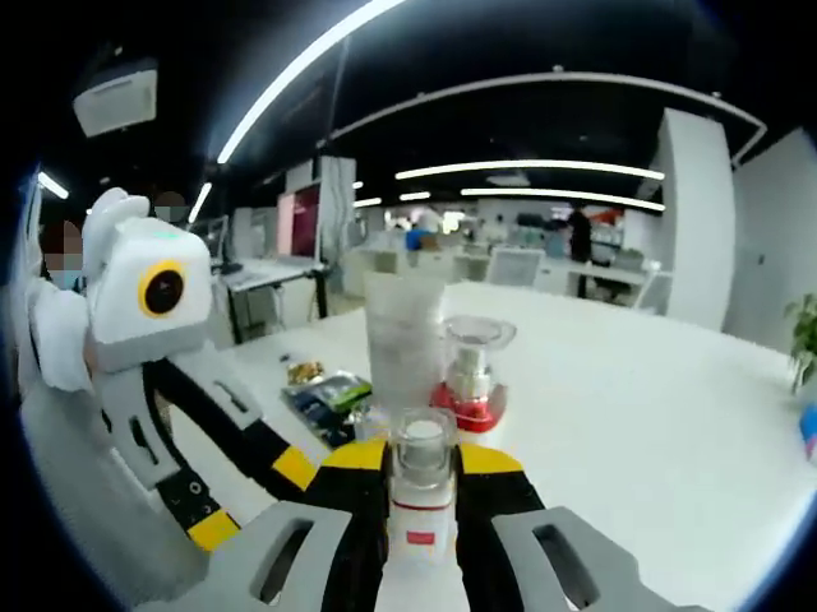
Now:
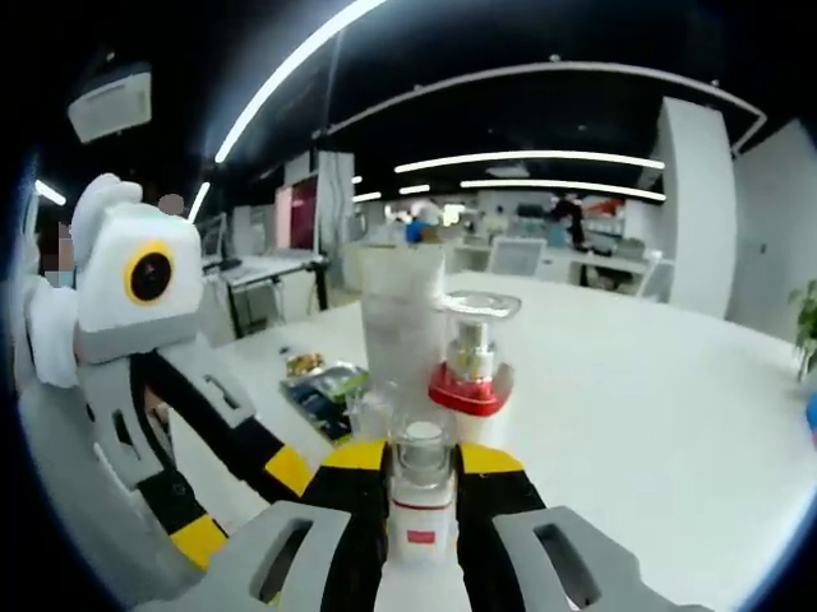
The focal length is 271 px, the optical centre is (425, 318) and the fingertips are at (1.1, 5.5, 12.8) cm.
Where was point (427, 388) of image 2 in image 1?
[427, 404]
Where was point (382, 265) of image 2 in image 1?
[385, 289]
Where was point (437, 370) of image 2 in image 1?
[437, 389]
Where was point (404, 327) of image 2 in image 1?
[405, 347]
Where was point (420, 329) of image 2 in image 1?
[421, 350]
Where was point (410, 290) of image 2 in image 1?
[413, 314]
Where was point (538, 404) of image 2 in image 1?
[533, 418]
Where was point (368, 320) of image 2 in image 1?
[372, 340]
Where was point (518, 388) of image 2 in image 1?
[513, 405]
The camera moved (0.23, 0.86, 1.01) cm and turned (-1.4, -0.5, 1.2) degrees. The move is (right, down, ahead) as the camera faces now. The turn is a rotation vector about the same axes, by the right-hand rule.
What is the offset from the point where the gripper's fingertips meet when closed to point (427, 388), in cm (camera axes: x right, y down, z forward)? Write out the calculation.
Same point in image 1: (427, 404)
Lens distortion: small
Corrected for the turn = (427, 404) rotated by (1.4, 0.5, -1.2) degrees = (431, 397)
Shift in y = 397 − 388 = 9 px, too small to triangulate
Estimated depth ≈ 14.2 cm
Right of the camera = (x − centre x) × depth ÷ focal length = (427 − 425) × 14.2 ÷ 271 = 0.1 cm
Down from the camera = (y − centre y) × depth ÷ focal length = (388 − 318) × 14.2 ÷ 271 = 3.7 cm
Offset = (right, down, depth) − fingertips = (0.1, 3.7, 14.2) − (1.1, 5.5, 12.8) = (-1.0, -1.8, 1.4) cm
Is that point where the fingertips would close? maybe
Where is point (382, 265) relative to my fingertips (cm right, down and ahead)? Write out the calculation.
Same point in image 1: (385, 289)
Lens distortion: small
Corrected for the turn = (385, 289) rotated by (1.4, 0.5, -1.2) degrees = (387, 283)
Shift in y = 283 − 265 = 18 px
Pixels from centre = 283 − 318 = -35 px
Depth = (focal length × move down − pixels from centre × move ahead) ÷ shift = (271 × 0.86 − (-35) × 1.01) ÷ 18 = (233.06 − (-35.35)) ÷ 18 = 268.41 ÷ 18 = 14.9 cm
Right of the camera = (x − centre x) × depth ÷ focal length = (382 − 425) × 14.9 ÷ 271 = -2.4 cm
Down from the camera = (y − centre y) × depth ÷ focal length = (265 − 318) × 14.9 ÷ 271 = -2.9 cm
Offset = (right, down, depth) − fingertips = (-2.4, -2.9, 14.9) − (1.1, 5.5, 12.8) = (-3.5, -8.4, 2.1) cm
Is that point where the fingertips would close? no
